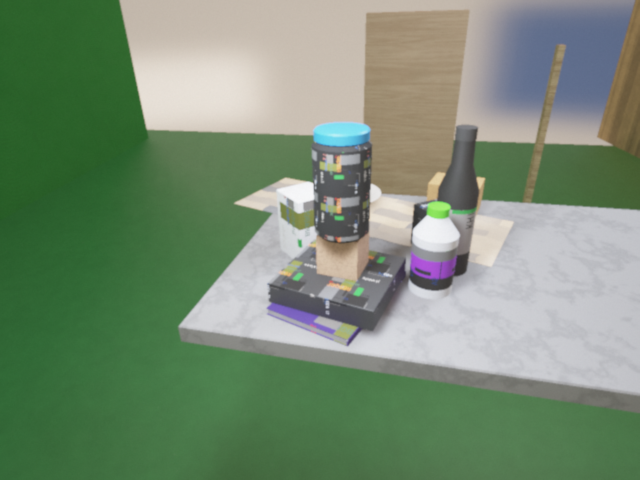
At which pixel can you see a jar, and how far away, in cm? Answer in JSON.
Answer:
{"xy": [341, 181], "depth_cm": 51.2}

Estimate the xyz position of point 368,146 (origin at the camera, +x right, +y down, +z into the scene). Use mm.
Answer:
(59, -114, 511)

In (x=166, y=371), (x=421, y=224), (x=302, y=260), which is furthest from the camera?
(x=166, y=371)

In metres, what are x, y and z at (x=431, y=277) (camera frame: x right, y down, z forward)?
(0.160, 0.054, 0.604)

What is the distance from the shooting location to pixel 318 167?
0.52 meters

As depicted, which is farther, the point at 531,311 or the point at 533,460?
the point at 533,460

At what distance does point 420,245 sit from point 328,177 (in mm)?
175

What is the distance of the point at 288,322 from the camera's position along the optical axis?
0.58 m

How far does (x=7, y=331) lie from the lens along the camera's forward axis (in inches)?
80.21

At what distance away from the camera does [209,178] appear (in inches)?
157.27

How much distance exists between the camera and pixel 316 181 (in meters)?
0.53

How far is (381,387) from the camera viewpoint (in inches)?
65.82

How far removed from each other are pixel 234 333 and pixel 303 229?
8.21 inches

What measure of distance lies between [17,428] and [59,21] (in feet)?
12.27

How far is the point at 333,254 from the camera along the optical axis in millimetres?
582

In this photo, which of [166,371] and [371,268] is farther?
[166,371]

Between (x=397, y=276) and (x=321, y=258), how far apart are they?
0.12m

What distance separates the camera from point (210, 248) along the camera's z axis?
2.74m
